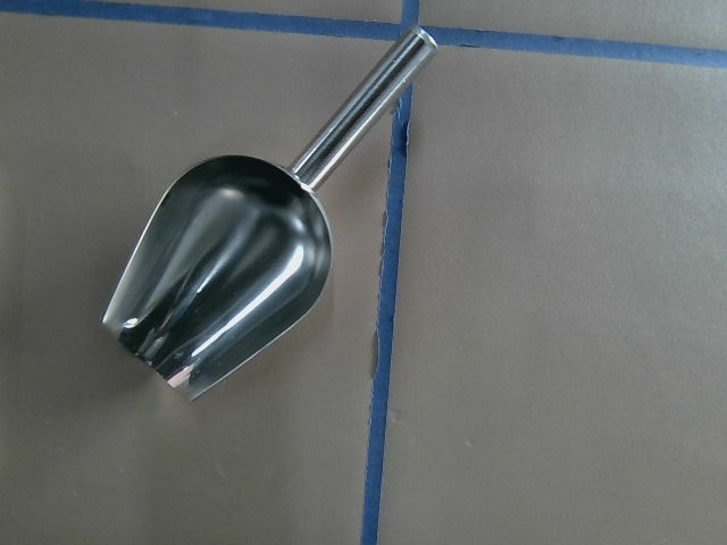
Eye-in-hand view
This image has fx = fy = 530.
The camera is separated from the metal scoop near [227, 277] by 11.4in.
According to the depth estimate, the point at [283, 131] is 12.2in from the camera.
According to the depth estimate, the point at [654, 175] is 12.3in from the camera.
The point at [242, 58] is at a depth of 12.1in.
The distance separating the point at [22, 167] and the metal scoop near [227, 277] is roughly 5.7in.
